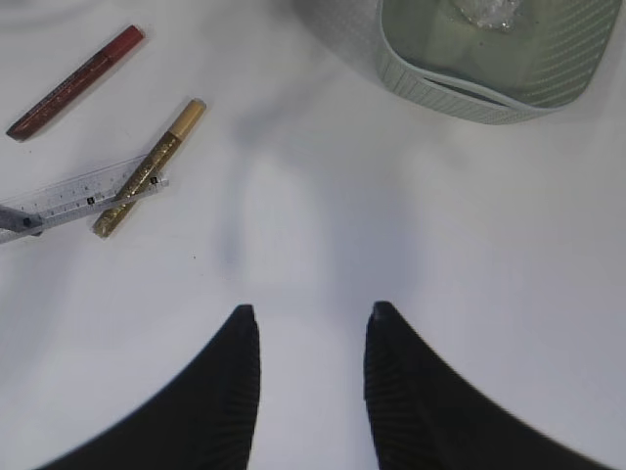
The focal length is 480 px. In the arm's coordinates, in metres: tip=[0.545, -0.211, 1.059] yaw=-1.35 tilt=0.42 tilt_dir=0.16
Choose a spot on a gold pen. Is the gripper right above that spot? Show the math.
Gold pen: at (159, 156)
Going straight down, the gripper lands at: (295, 245)
Offset right in the picture: about -0.107 m
Offset up in the picture: about 0.072 m
Picture right, in the arm's axes = (cos(yaw), sin(yaw)) = (cos(-1.35), sin(-1.35)) = (0.219, -0.976)
Picture up, in the arm's axes = (-sin(yaw), cos(yaw)) = (0.976, 0.219)
Move = offset right * picture right + offset up * picture up = -0.107 * (0.219, -0.976) + 0.072 * (0.976, 0.219) = (0.047, 0.120) m
New position = tip + move = (0.545, -0.211) + (0.047, 0.120) = (0.592, -0.091) m
Length of the move = sqrt(0.047^2 + 0.120^2) = 0.129 m
Lined up (within 0.02 m)? 0.129 >= 0.02, so no
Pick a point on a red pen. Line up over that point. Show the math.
Red pen: at (42, 113)
Going straight down, the gripper lands at: (295, 245)
Offset right in the picture: about -0.199 m
Offset up in the picture: about 0.106 m
Picture right, in the arm's axes = (cos(yaw), sin(yaw)) = (cos(-1.35), sin(-1.35)) = (0.219, -0.976)
Picture up, in the arm's axes = (-sin(yaw), cos(yaw)) = (0.976, 0.219)
Move = offset right * picture right + offset up * picture up = -0.199 * (0.219, -0.976) + 0.106 * (0.976, 0.219) = (0.060, 0.217) m
New position = tip + move = (0.545, -0.211) + (0.060, 0.217) = (0.605, 0.006) m
Length of the move = sqrt(0.060^2 + 0.217^2) = 0.225 m
Lined up before moving (within 0.02 m)? 0.225 >= 0.02, so no
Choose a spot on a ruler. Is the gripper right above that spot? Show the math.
Ruler: at (72, 200)
Going straight down, the gripper lands at: (295, 245)
Offset right in the picture: about -0.176 m
Offset up in the picture: about 0.037 m
Picture right, in the arm's axes = (cos(yaw), sin(yaw)) = (cos(-1.35), sin(-1.35)) = (0.219, -0.976)
Picture up, in the arm's axes = (-sin(yaw), cos(yaw)) = (0.976, 0.219)
Move = offset right * picture right + offset up * picture up = -0.176 * (0.219, -0.976) + 0.037 * (0.976, 0.219) = (-0.002, 0.180) m
New position = tip + move = (0.545, -0.211) + (-0.002, 0.180) = (0.543, -0.031) m
Length of the move = sqrt((-0.002)^2 + 0.180^2) = 0.180 m
Lined up (within 0.02 m)? 0.180 >= 0.02, so no
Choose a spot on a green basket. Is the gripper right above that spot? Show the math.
Green basket: at (464, 70)
Going straight down, the gripper lands at: (295, 245)
Offset right in the picture: about 0.141 m
Offset up in the picture: about 0.144 m
Picture right, in the arm's axes = (cos(yaw), sin(yaw)) = (cos(-1.35), sin(-1.35)) = (0.219, -0.976)
Picture up, in the arm's axes = (-sin(yaw), cos(yaw)) = (0.976, 0.219)
Move = offset right * picture right + offset up * picture up = 0.141 * (0.219, -0.976) + 0.144 * (0.976, 0.219) = (0.171, -0.106) m
New position = tip + move = (0.545, -0.211) + (0.171, -0.106) = (0.716, -0.317) m
Length of the move = sqrt(0.171^2 + (-0.106)^2) = 0.201 m
Lined up (within 0.02 m)? 0.201 >= 0.02, so no
